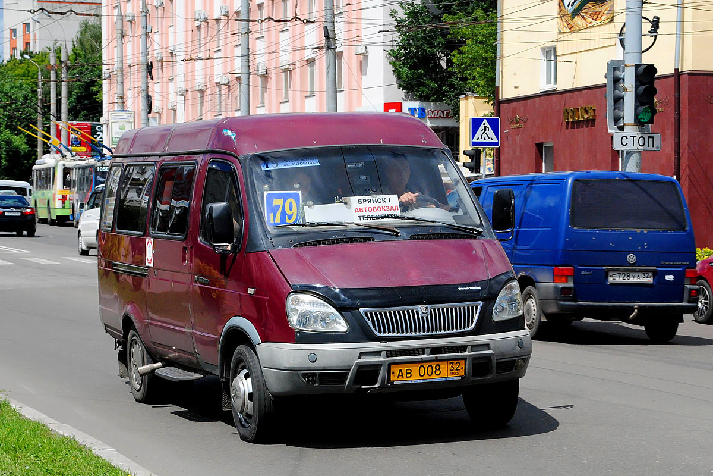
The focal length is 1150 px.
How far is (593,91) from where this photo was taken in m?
30.8

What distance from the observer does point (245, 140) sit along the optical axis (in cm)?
796

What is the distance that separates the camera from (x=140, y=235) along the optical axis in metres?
9.42

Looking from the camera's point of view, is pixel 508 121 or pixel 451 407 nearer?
pixel 451 407

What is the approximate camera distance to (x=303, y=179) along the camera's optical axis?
25.6 feet

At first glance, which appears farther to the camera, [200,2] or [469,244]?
[200,2]

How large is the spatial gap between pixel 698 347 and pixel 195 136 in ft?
24.2

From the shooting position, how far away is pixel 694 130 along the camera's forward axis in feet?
88.2

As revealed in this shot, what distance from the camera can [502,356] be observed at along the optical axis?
7.34m

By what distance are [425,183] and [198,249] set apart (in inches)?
65.8

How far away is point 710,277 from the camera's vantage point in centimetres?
1600

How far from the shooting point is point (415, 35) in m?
43.8

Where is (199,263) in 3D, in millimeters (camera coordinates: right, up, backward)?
(-1115, -183, -8188)

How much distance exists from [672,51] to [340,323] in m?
22.3

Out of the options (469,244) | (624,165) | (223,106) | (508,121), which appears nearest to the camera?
(469,244)

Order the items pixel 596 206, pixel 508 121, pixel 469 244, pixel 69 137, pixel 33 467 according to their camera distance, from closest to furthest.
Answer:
1. pixel 33 467
2. pixel 469 244
3. pixel 596 206
4. pixel 508 121
5. pixel 69 137

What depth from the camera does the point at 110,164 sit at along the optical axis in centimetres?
1089

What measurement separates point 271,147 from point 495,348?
81.7 inches

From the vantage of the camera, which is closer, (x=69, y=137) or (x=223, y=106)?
(x=223, y=106)

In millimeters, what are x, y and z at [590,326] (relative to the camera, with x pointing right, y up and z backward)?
(3265, -1232, -16109)

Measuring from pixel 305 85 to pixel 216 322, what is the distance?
43171 mm

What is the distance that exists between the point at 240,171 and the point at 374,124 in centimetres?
107

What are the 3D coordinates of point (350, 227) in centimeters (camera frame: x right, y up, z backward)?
(-4, 7, -759)
